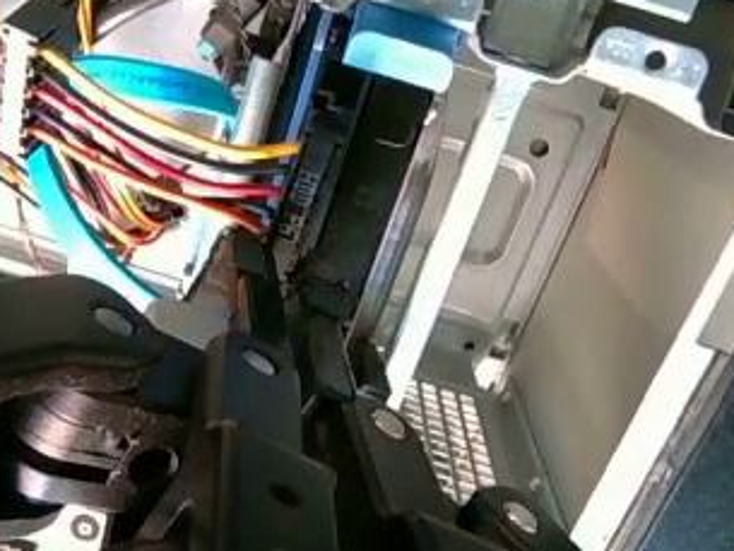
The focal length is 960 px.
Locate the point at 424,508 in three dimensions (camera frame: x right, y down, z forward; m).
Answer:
(0.007, 0.028, 0.115)

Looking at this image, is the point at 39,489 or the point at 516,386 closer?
the point at 39,489

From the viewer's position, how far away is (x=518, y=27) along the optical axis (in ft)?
0.536

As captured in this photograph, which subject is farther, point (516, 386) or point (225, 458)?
point (516, 386)

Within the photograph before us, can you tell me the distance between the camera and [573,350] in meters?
0.286

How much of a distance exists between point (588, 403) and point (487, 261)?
8.7 cm

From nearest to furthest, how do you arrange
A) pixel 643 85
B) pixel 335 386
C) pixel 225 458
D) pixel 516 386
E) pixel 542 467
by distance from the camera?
1. pixel 225 458
2. pixel 335 386
3. pixel 643 85
4. pixel 542 467
5. pixel 516 386

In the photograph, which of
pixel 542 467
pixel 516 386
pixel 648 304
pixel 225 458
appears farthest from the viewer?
pixel 516 386

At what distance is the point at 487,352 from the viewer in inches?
13.60

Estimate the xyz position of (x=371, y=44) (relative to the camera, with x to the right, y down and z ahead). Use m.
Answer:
(0.000, -0.035, 0.152)

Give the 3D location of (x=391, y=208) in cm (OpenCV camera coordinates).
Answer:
(0.4, -1.1, 16.9)

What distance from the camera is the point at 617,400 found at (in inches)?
9.53

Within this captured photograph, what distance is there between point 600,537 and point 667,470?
0.72 inches

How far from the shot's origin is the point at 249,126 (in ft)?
0.562

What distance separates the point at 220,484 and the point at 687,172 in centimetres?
17.5

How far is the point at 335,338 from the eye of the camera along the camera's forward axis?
153mm

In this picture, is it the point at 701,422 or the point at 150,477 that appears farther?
the point at 701,422

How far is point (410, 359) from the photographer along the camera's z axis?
17.7cm

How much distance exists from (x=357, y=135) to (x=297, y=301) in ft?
0.097

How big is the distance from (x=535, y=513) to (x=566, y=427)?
148mm

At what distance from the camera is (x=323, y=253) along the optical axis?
17.2cm

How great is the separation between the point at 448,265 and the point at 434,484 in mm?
59

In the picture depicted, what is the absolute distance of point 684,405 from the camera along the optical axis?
0.165 meters
